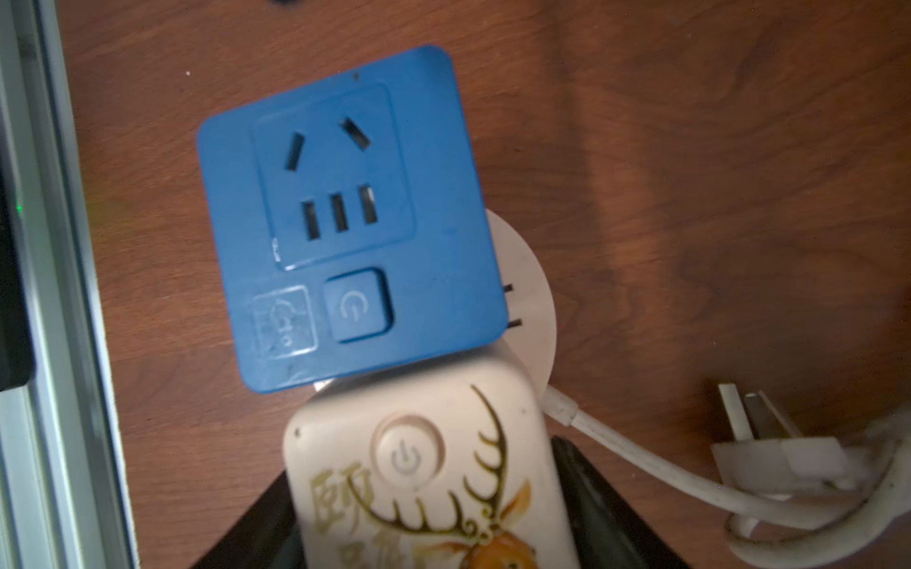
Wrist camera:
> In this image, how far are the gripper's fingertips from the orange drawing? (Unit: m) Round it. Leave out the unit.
0.04
